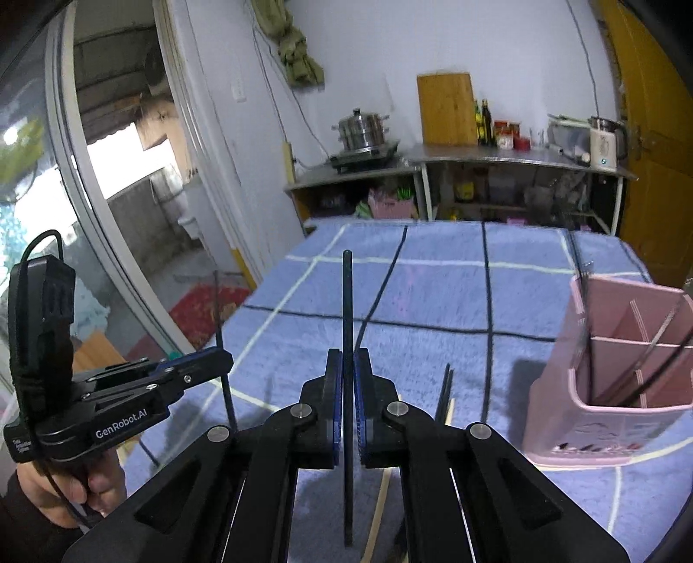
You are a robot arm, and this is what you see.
Measured point to point, the surface at x=493, y=115 and the surface at x=459, y=448 are 1.61 m apart.
Along the optical axis, the surface at x=493, y=115 lies beyond the surface at x=484, y=325 by 0.76 m.
The Euclidean distance from the surface at x=174, y=183 to the surface at x=484, y=325 measures 3.45 m.
distance from the surface at x=326, y=90 to the surface at x=297, y=150 is roughly 0.46 m
The surface at x=459, y=448 has a depth from the camera of 0.06 m.
Of the surface at x=326, y=90 and the surface at x=174, y=183, the camera is farther from the surface at x=174, y=183.
